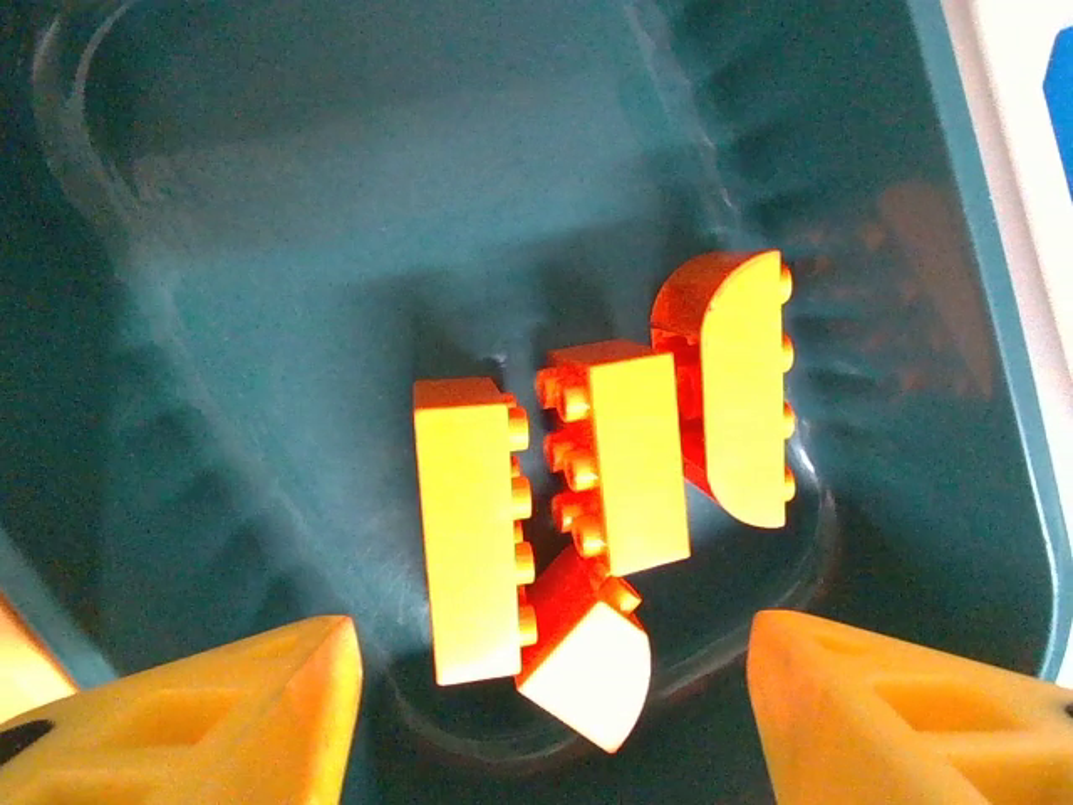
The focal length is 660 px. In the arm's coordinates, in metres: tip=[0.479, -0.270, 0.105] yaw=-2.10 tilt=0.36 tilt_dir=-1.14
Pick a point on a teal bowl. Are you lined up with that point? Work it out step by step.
Teal bowl: pixel (203, 336)
Where the gripper would land: (506, 530)
Error right in the image ≈ -0.065 m
Error up in the image ≈ 0.042 m
Image right, in the arm's axes = (cos(yaw), sin(yaw)) = (cos(-2.10), sin(-2.10)) = (-0.505, -0.863)
Image up, in the arm's axes = (-sin(yaw), cos(yaw)) = (0.863, -0.505)
Move = error right * image right + error up * image up = -0.065 * (-0.505, -0.863) + 0.042 * (0.863, -0.505) = (0.069, 0.035) m
New position = tip + move = (0.479, -0.270) + (0.069, 0.035) = (0.548, -0.235) m
Distance to move = sqrt(0.069^2 + 0.035^2) = 0.077 m
Lined up (within 0.02 m)? 0.077 >= 0.02, so no
